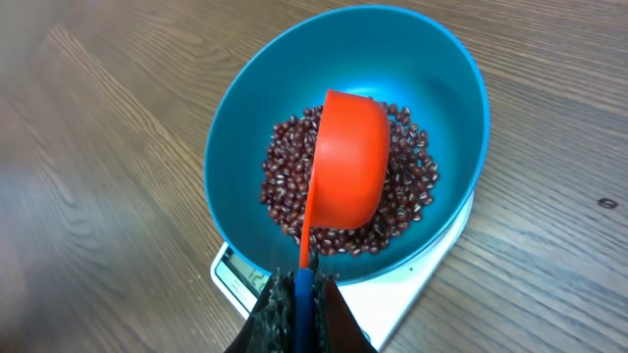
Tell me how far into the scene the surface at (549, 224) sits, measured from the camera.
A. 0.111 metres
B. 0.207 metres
B
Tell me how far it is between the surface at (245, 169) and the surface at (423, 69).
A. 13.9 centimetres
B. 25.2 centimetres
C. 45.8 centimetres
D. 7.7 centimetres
A
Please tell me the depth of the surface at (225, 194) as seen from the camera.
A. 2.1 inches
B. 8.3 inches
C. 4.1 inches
B
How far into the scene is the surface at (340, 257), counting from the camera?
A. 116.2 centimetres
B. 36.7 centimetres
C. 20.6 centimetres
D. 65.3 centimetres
C
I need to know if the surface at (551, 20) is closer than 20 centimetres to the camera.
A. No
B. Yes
A
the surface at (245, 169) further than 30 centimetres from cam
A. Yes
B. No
B
